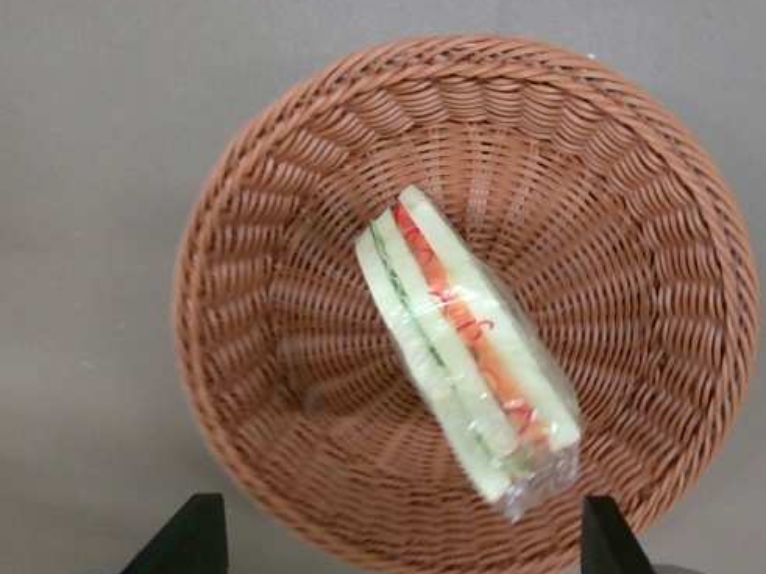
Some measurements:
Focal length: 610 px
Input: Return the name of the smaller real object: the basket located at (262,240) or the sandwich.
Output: sandwich
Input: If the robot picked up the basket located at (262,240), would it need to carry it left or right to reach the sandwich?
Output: right
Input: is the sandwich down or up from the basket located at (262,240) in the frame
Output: down
